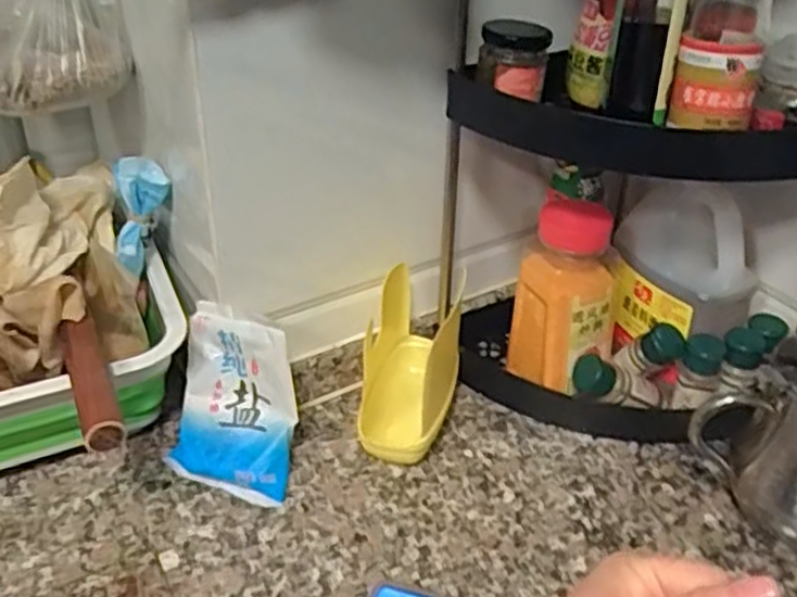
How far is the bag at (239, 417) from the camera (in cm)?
66.3
